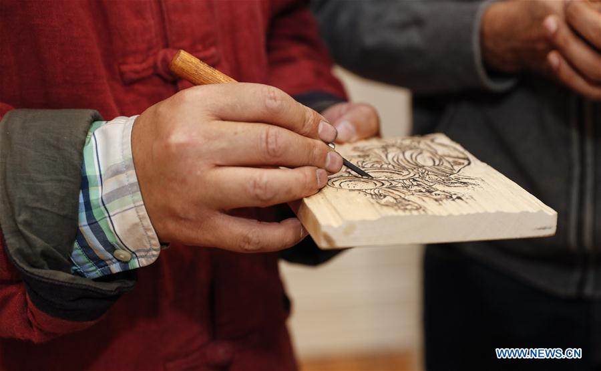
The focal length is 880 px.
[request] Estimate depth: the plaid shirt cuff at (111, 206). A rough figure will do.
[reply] 50 cm
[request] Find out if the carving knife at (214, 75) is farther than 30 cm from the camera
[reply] yes
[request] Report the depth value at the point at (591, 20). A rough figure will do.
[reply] 64 cm
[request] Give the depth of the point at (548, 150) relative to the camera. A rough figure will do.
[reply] 76 cm
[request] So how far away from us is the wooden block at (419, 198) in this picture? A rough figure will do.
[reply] 52 cm
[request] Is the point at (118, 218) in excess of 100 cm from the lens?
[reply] no
